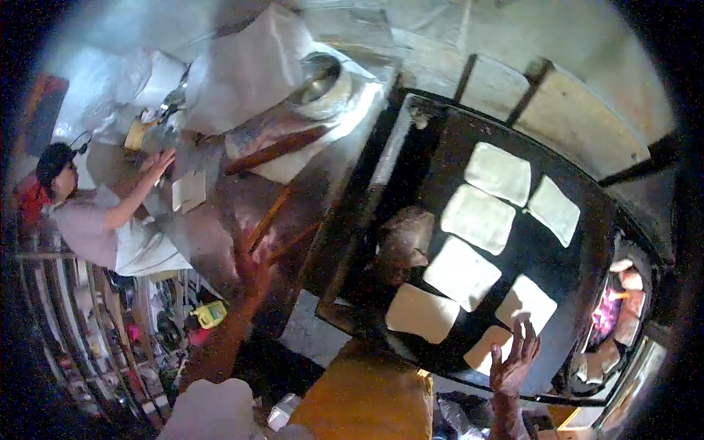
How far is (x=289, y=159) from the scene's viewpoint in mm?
504

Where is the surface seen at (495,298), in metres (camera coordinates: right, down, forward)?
(0.321, 0.161, 0.388)

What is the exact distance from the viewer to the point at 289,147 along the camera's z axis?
50.0cm

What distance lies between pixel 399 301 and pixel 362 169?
0.306 m

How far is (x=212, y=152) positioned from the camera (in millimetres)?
600

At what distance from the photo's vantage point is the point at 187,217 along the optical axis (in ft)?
2.183

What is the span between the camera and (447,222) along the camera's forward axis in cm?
44.7

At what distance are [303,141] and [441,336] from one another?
0.536 meters

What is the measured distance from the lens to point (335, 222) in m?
0.501

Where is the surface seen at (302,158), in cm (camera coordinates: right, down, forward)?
(-10.1, -14.8, 49.4)

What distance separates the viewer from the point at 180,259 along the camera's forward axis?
77.5 cm

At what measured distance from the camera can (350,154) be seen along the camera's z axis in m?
0.483

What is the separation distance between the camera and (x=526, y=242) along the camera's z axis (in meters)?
0.378

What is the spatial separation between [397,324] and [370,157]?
0.387 metres

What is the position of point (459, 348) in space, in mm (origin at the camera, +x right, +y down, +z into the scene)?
(253, 279, 398)
